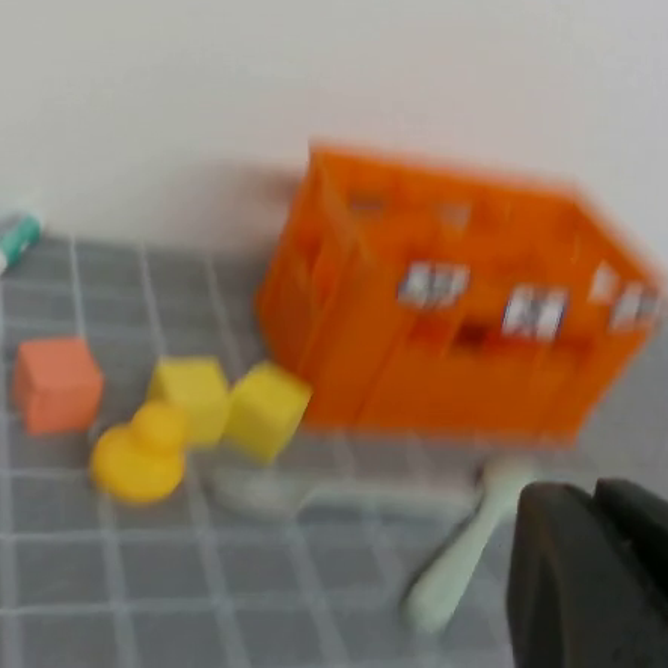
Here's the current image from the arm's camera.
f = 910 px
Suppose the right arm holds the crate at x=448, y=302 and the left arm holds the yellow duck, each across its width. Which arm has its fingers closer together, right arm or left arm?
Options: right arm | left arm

left arm

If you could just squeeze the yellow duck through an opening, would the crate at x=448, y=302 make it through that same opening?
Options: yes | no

no

